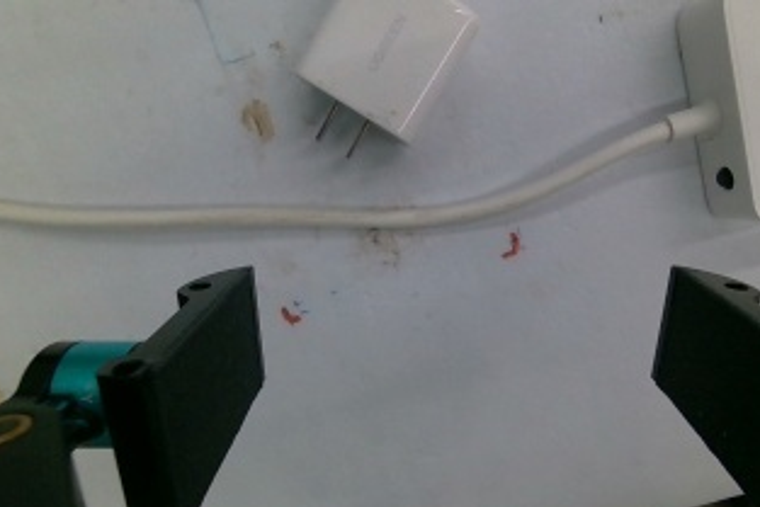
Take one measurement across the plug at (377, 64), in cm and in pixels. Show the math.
True size ≈ 4.5 cm
Edges: (319, 29), (435, 99)
Size in the image = √((435 - 319)² + (99 - 29)²) = 135 px
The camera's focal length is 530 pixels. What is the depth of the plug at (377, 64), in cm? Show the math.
Depth = focal length · true size / size in the image = 530 · 4.5 / 135 = 17.7 cm
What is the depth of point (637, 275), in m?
0.222
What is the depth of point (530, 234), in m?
0.217
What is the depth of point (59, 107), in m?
0.203
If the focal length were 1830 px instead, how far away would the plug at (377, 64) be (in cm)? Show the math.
Depth = focal length · true size / size in the image = 1830 · 4.5 / 135 = 61.0 cm
